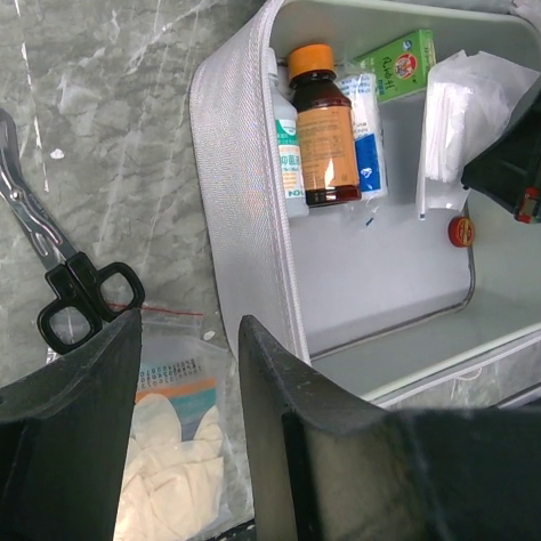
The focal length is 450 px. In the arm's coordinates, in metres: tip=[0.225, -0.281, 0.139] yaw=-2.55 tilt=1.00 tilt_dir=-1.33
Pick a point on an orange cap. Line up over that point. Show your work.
Orange cap: at (314, 56)
Spot straight below the gripper: (100, 306)
Offset right in the image ~ 0.118 m
Offset up in the image ~ 0.154 m
Image right, in the arm's axes = (cos(yaw), sin(yaw)) = (cos(-2.55), sin(-2.55)) = (-0.830, -0.558)
Image up, in the arm's axes = (-sin(yaw), cos(yaw)) = (0.558, -0.830)
Move = offset right * image right + offset up * image up = 0.118 * (-0.830, -0.558) + 0.154 * (0.558, -0.830) = (-0.012, -0.194) m
Goal = tip + move = (0.225, -0.281) + (-0.012, -0.194) = (0.213, -0.475) m
Length of the move = sqrt((-0.012)**2 + (-0.194)**2) = 0.194 m
Lined up before moving (within 0.02 m)? 0.194 >= 0.02, so no
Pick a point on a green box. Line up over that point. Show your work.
Green box: at (400, 64)
Spot straight below the gripper: (100, 306)
Offset right in the image ~ 0.181 m
Offset up in the image ~ 0.159 m
Image right, in the arm's axes = (cos(yaw), sin(yaw)) = (cos(-2.55), sin(-2.55)) = (-0.830, -0.558)
Image up, in the arm's axes = (-sin(yaw), cos(yaw)) = (0.558, -0.830)
Move = offset right * image right + offset up * image up = 0.181 * (-0.830, -0.558) + 0.159 * (0.558, -0.830) = (-0.062, -0.233) m
Goal = tip + move = (0.225, -0.281) + (-0.062, -0.233) = (0.163, -0.514) m
Length of the move = sqrt((-0.062)**2 + (-0.233)**2) = 0.241 m
Lined up before moving (within 0.02 m)? 0.241 >= 0.02, so no
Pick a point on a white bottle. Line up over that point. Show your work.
White bottle: at (285, 113)
Spot straight below the gripper: (100, 306)
Offset right in the image ~ 0.087 m
Offset up in the image ~ 0.109 m
Image right, in the arm's axes = (cos(yaw), sin(yaw)) = (cos(-2.55), sin(-2.55)) = (-0.830, -0.558)
Image up, in the arm's axes = (-sin(yaw), cos(yaw)) = (0.558, -0.830)
Move = offset right * image right + offset up * image up = 0.087 * (-0.830, -0.558) + 0.109 * (0.558, -0.830) = (-0.011, -0.139) m
Goal = tip + move = (0.225, -0.281) + (-0.011, -0.139) = (0.214, -0.420) m
Length of the move = sqrt((-0.011)**2 + (-0.139)**2) = 0.139 m
Lined up before moving (within 0.02 m)? 0.139 >= 0.02, so no
